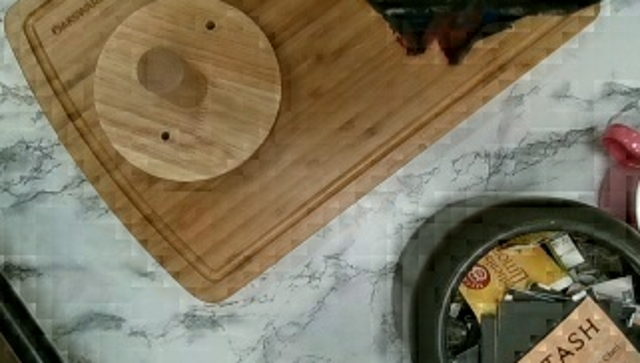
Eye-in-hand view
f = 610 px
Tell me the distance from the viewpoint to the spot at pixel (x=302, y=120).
about 0.487 m
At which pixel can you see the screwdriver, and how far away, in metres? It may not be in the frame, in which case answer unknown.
unknown
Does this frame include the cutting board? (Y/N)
Y
